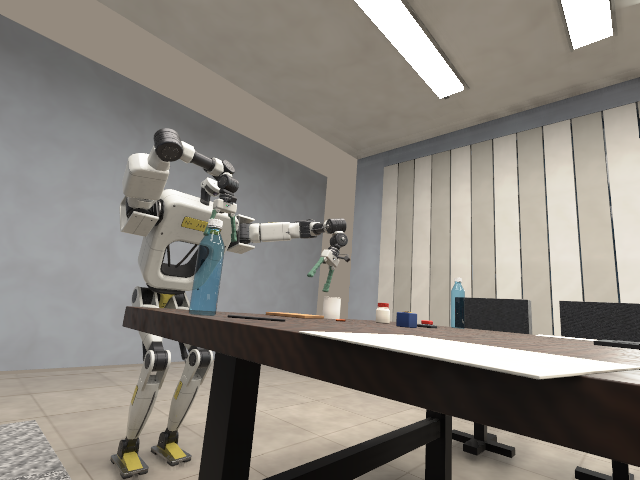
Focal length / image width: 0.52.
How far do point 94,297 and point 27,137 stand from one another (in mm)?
1713

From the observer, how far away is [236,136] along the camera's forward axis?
16.981ft

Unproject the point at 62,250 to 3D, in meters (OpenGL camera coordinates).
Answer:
(-2.630, -0.107, -3.503)

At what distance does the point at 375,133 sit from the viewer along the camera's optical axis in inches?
187.00

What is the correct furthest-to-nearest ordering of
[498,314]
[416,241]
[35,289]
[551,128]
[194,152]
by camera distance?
[416,241] → [551,128] → [35,289] → [498,314] → [194,152]

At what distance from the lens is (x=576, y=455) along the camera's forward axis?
85.93 inches

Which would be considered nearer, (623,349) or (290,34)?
(623,349)

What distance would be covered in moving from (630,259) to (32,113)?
5.82 m

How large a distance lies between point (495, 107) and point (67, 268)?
16.363 ft

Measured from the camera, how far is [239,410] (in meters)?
0.84

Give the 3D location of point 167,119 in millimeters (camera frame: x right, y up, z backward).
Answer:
(-1963, 1551, -4414)

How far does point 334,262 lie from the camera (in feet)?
5.58

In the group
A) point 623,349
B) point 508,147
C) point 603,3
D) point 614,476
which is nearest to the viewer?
point 623,349

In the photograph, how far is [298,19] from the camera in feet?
9.76

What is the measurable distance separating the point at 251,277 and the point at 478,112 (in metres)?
3.75

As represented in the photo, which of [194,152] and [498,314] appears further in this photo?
[498,314]

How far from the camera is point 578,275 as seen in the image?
10.792 feet

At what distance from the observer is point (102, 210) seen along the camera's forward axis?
379.4cm

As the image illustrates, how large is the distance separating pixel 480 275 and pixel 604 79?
2276mm

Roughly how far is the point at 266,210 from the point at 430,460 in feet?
14.28

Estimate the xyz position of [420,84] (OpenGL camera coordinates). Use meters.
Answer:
(1.077, 1.667, -3.677)

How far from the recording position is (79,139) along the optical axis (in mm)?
3687

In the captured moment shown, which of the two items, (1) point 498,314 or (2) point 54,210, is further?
(2) point 54,210
